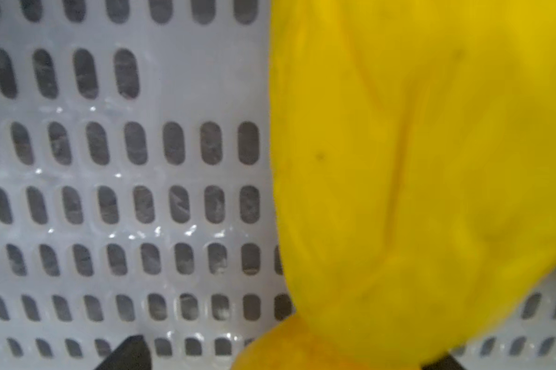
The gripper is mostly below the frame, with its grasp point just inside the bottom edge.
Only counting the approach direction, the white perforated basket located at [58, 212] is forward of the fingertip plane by 1.6 cm.
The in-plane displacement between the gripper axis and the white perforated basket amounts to 6.0 cm to the left and 3.9 cm up.
